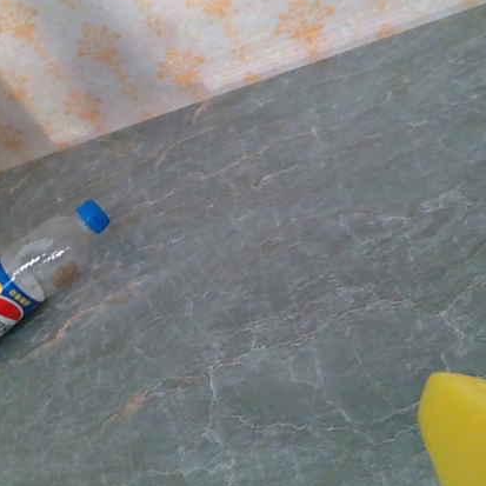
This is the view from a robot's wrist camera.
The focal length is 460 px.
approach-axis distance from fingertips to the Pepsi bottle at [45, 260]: 11.1in
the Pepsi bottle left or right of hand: Left
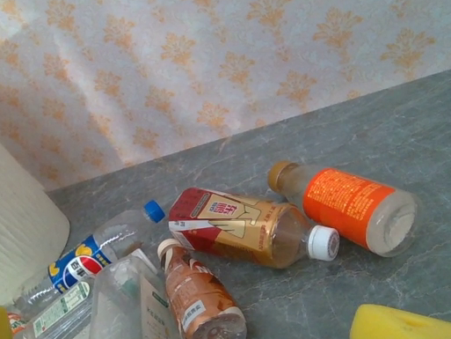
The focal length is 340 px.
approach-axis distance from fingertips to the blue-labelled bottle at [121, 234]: 12.6in
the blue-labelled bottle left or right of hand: Left
